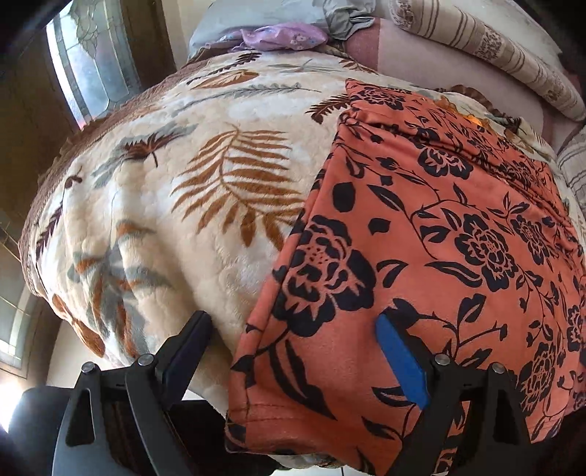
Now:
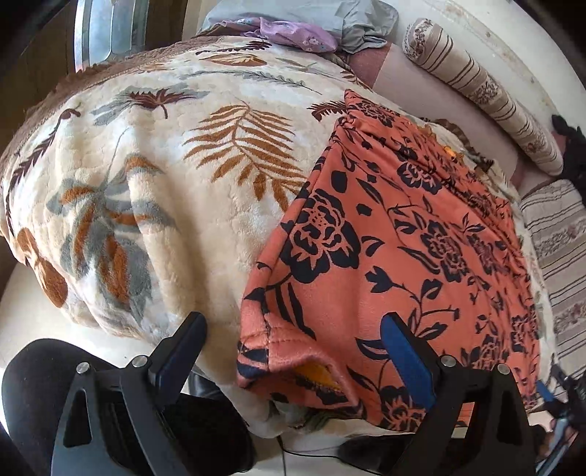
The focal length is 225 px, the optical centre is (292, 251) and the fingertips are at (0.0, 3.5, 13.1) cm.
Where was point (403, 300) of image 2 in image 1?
[434, 333]
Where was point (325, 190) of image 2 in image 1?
[325, 215]
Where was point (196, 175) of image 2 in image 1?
[181, 230]
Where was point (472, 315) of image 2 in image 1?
[522, 325]
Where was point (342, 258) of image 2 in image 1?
[351, 300]
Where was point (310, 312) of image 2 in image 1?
[314, 367]
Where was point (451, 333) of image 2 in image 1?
[496, 357]
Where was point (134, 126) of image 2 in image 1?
[123, 187]
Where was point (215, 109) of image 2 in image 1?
[203, 144]
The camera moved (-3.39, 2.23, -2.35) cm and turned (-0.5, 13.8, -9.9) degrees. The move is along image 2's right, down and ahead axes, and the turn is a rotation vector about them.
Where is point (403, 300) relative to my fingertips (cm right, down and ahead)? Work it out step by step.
Match in image 1: (434, 333)
Lens distortion: too large to triangulate
Depth by eye ≈ 14.4 cm
Right of the camera ≈ 8.0 cm
Down from the camera ≈ 3.5 cm
From the fingertips = (right, down, depth) − fingertips = (8.0, 3.5, 14.4) − (0.0, 3.5, 13.1) = (8.0, 0.0, 1.3) cm
Would the fingertips close on that exact spot? no
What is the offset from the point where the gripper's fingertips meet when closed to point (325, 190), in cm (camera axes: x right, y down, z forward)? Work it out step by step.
Match in image 1: (325, 215)
Lens distortion: small
Without the rotation = (325, 215) rotated by (0.5, -13.8, 9.9) degrees = (277, 215)
Shift in x = 277 − 325 = -48 px
Pixels from centre = 277 − 292 = -15 px
Depth = (focal length × move right − pixels from centre × move ahead) ÷ shift = (225 × (-3.39) − (-15) × (-2.35)) ÷ (-48) = (-762.75 − 35.25) ÷ (-48) = -798 ÷ (-48) = 16.6 cm
Right of the camera ≈ 2.6 cm
Down from the camera ≈ -4.7 cm
From the fingertips = (right, down, depth) − fingertips = (2.6, -4.7, 16.6) − (0.0, 3.5, 13.1) = (2.6, -8.2, 3.5) cm
Would the fingertips close on that exact spot? no
